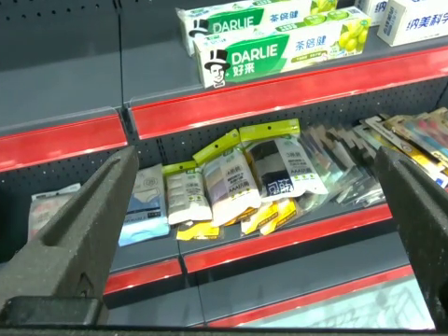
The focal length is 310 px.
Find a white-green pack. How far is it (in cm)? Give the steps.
Location: (242, 56)
Edge pixels: (280, 25), (290, 70)
Size in the image = sqrt((290 - 280)^2 + (70 - 25)^2) = 46 px
Actual size: about 5.4 cm
Distance from the camera = focal length * actual size / size in the image = 310 * 5.4 / 46 = 36.4 cm
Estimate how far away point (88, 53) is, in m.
0.470
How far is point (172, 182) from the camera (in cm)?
76.9
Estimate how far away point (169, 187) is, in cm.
75.8
